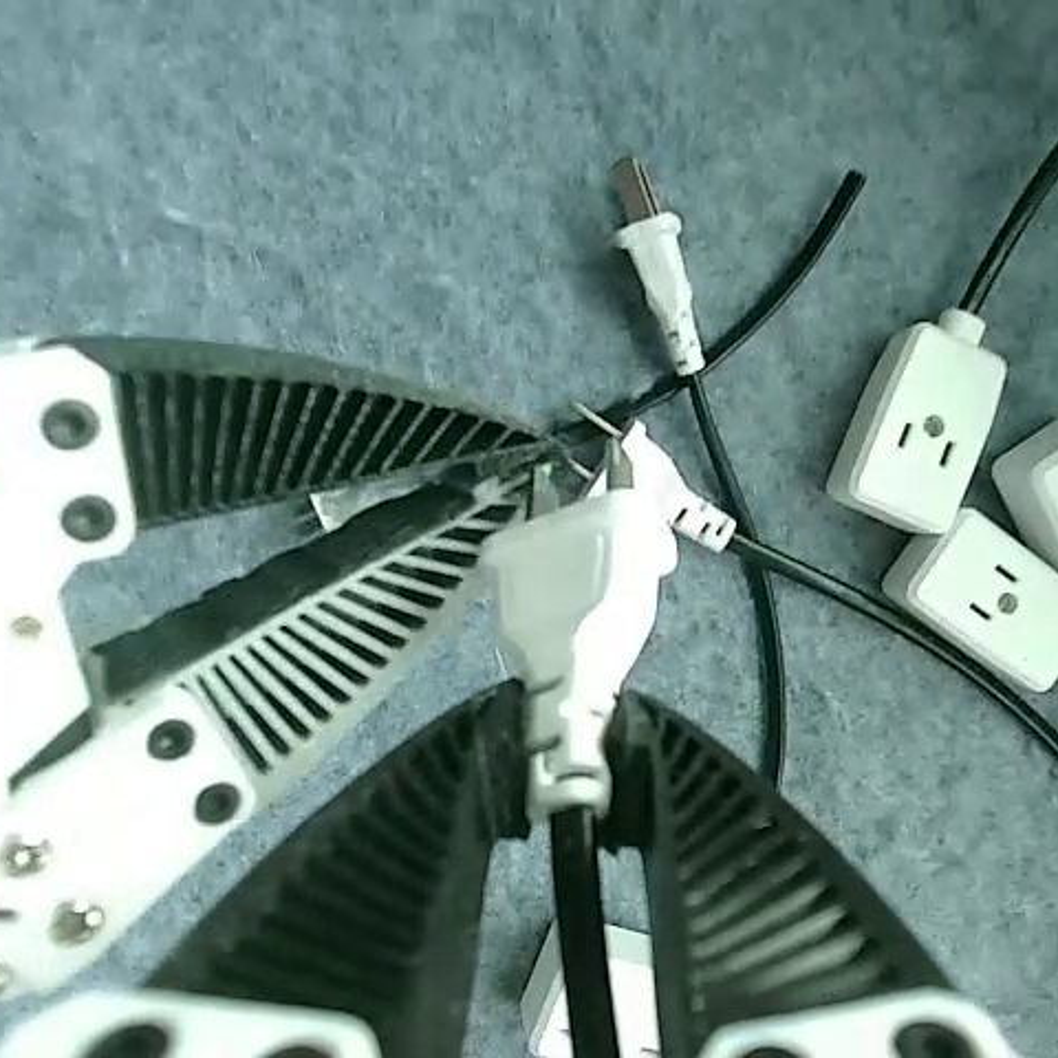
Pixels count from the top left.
Side to side, the width of the white plug seen at (904, 463) is about 3 cm.
The true length of the white plug seen at (904, 463), not its pixel size, is 6 cm.
From the viewpoint of this photo, the white plug seen at (904, 463) is 25 cm away.
